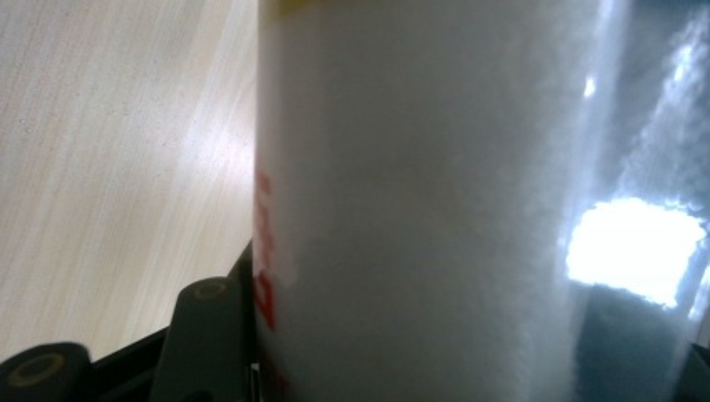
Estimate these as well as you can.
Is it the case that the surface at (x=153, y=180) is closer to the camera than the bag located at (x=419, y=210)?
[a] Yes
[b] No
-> [b] No
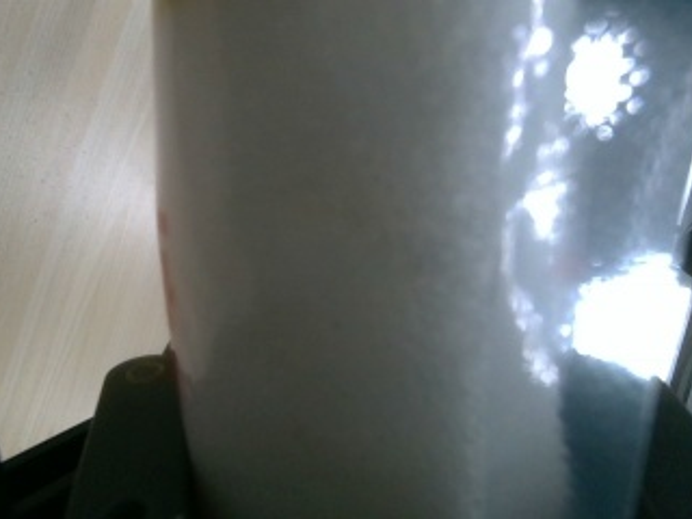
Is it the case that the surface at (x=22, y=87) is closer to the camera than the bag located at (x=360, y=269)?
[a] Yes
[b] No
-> [b] No
